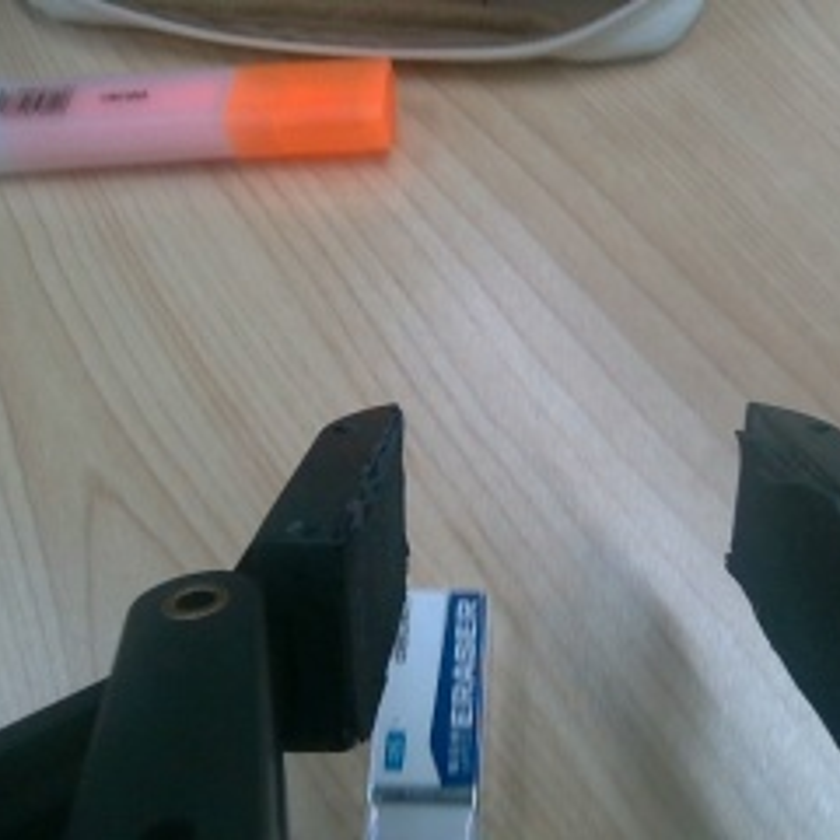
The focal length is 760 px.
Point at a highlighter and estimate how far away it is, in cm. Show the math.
Position in the image: (288, 110)
Edge pixels: (157, 76), (161, 163)
Size in the image = sqrt((161 - 157)^2 + (163 - 76)^2) = 87 px
True size: about 2.2 cm
Depth = focal length * true size / size in the image = 760 * 2.2 / 87 = 19.2 cm
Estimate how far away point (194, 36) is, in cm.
20.9
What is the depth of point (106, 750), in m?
0.052
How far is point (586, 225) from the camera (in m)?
0.181
